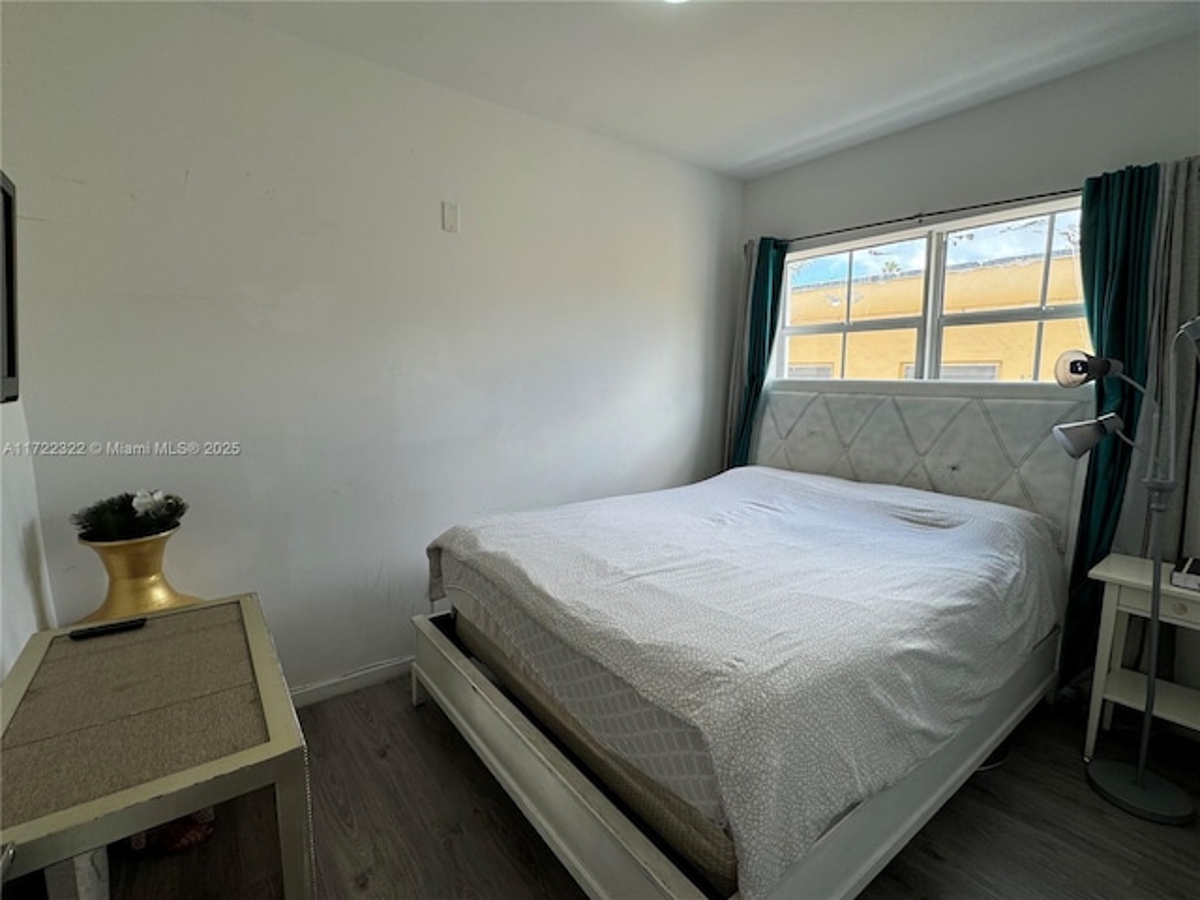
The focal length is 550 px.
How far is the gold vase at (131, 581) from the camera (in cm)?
171.0
